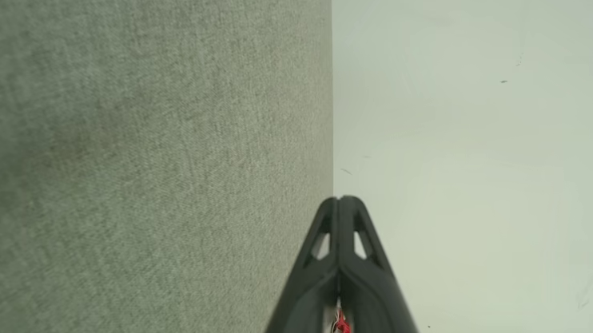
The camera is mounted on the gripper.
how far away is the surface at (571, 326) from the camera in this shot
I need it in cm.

about 47.0 cm

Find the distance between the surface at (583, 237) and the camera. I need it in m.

about 0.426 m

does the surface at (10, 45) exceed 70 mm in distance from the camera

yep

